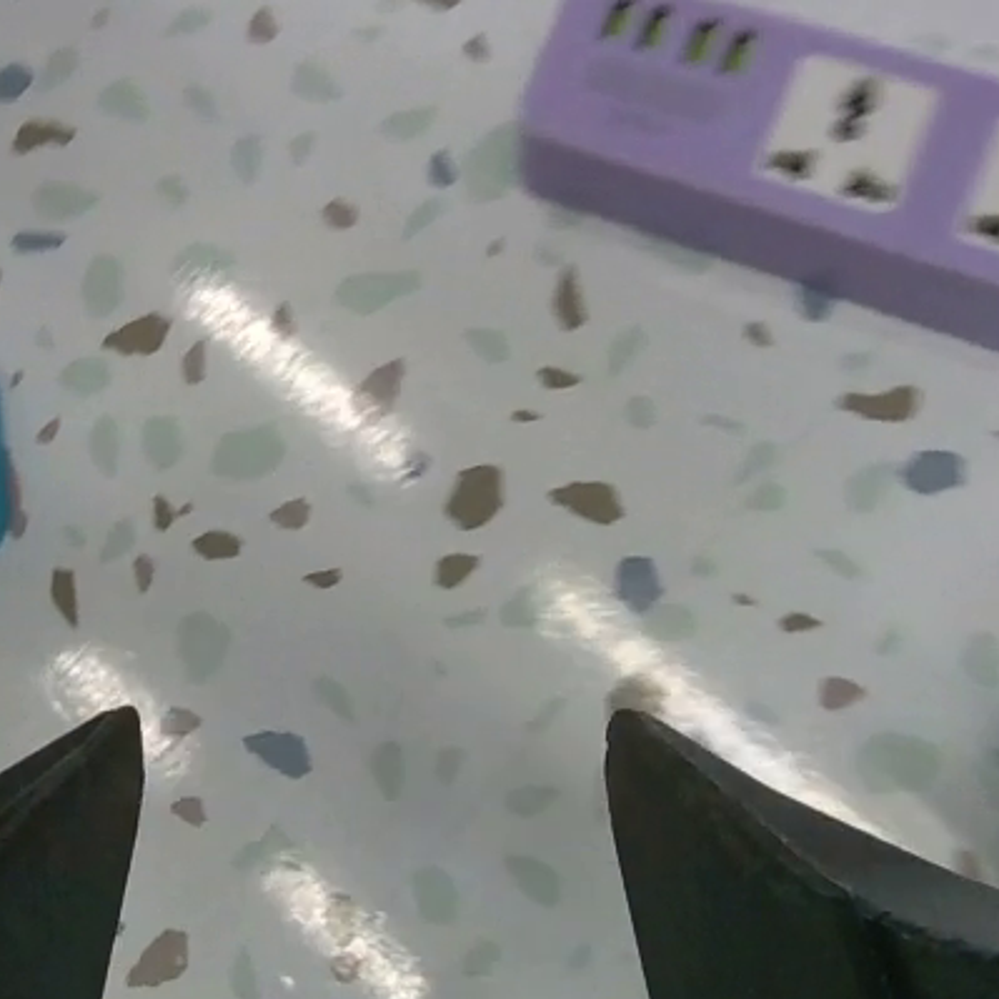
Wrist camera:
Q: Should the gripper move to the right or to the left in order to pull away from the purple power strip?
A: left
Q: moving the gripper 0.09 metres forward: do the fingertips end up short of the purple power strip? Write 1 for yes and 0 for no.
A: 1
